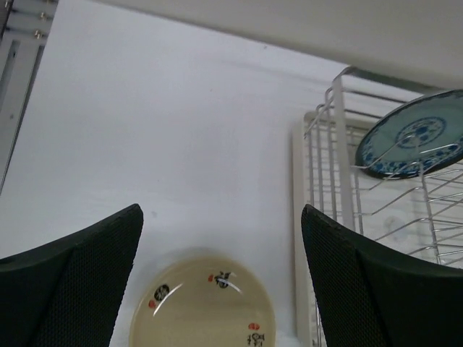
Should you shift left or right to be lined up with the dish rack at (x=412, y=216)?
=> Relative to the end effector, the dish rack at (x=412, y=216) falls on the right.
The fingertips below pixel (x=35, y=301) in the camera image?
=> No.
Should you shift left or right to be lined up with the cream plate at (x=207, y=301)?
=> Relative to the end effector, the cream plate at (x=207, y=301) falls on the left.
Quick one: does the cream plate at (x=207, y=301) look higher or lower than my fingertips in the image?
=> In the image, the cream plate at (x=207, y=301) appears lower than the fingertips.
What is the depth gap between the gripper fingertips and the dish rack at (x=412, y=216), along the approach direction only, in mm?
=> The axial distance from the jaws to the dish rack at (x=412, y=216) is 126 millimeters.
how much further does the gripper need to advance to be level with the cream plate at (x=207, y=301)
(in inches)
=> The remaining forward travel before the fingers are even with the cream plate at (x=207, y=301) is 0.3 inches.
